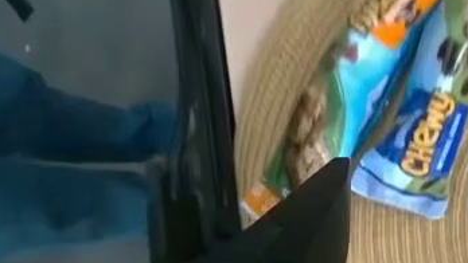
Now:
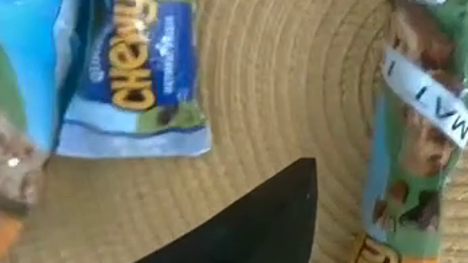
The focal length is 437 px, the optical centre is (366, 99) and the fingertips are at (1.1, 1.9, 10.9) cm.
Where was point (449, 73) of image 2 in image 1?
out of view
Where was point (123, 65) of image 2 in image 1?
[419, 141]
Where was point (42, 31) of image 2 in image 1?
[364, 97]
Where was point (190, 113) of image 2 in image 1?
[443, 187]
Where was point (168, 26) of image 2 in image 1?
[456, 121]
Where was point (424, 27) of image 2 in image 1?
out of view
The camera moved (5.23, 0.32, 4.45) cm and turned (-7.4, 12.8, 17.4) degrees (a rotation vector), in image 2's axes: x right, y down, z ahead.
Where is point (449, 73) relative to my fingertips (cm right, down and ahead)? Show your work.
Same point in image 1: out of view, so can't triangulate
Estimated depth ≈ 12.1 cm
Right of the camera = (x - centre x) × depth / focal length = (449 - 366) × 12.1 / 437 = 2.3 cm
Down from the camera = (y - centre y) × depth / focal length = (73 - 99) × 12.1 / 437 = -0.7 cm
Offset = (right, down, depth) - fingertips = (2.3, -0.7, 12.1) - (1.1, 1.9, 10.9) = (1.2, -2.6, 1.2) cm
Would closing now pinch that exact spot? no
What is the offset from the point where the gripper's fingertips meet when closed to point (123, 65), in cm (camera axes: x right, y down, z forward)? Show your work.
Same point in image 1: (419, 141)
Lens distortion: small
Corrected for the turn = (419, 141) rotated by (7.4, -12.8, -17.4) degrees = (324, 82)
Shift in x = 324 - 123 = 201 px
Pixels from centre = 324 - 366 = -42 px
Depth = (focal length × move right - pixels from centre × move ahead) / shift = (437 × 5.23 - (-42) × 4.45) / 201 = (2285.51 - (-186.9)) / 201 = 2472.41 / 201 = 12.3 cm
Right of the camera = (x - centre x) × depth / focal length = (123 - 366) × 12.3 / 437 = -6.8 cm
Down from the camera = (y - centre y) × depth / focal length = (65 - 99) × 12.3 / 437 = -1.0 cm
Offset = (right, down, depth) - fingertips = (-6.8, -1.0, 12.3) - (1.1, 1.9, 10.9) = (-7.9, -2.9, 1.4) cm
Would closing now pinch that exact spot? no
